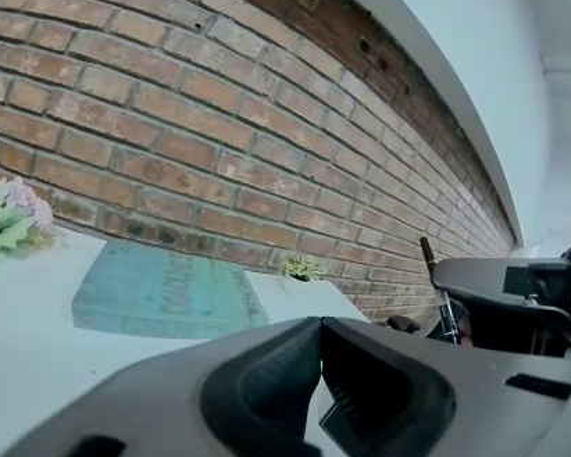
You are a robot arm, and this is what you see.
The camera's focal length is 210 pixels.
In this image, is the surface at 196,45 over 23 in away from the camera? nope
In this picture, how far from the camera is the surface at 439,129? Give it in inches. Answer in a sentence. The surface at 439,129 sits about 23.0 in away.
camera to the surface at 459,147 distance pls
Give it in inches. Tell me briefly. 26.0 in or so.
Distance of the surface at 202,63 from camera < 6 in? nope
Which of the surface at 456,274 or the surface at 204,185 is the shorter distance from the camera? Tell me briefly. Going with the surface at 456,274.
